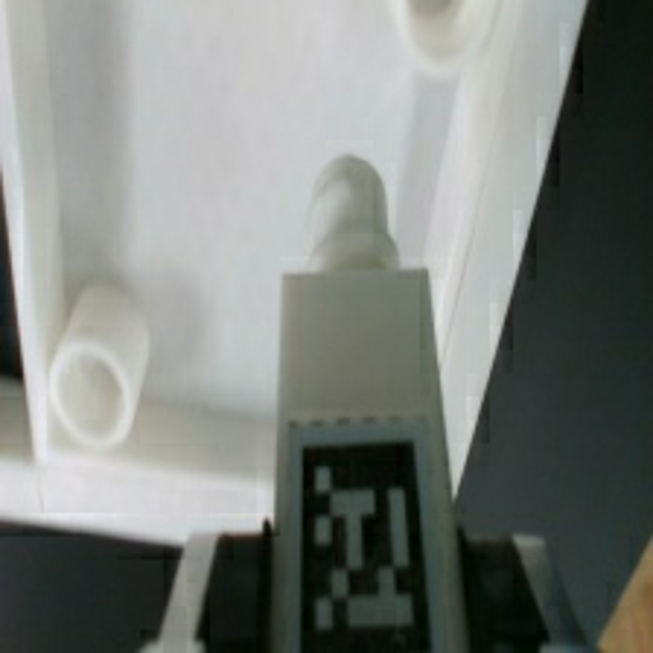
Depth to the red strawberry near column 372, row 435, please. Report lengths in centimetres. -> Red strawberry not found
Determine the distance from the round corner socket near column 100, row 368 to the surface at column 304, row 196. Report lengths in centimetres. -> 9.9
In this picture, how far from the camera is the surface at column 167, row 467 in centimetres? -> 21.1
